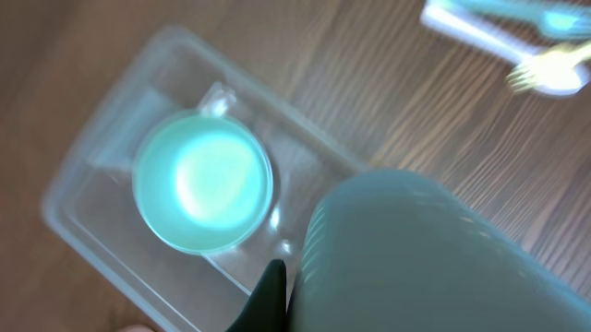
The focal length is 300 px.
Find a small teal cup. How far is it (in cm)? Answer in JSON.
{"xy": [204, 181], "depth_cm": 30.5}
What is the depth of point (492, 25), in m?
0.290
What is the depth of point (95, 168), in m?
0.341
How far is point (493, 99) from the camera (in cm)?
29.0
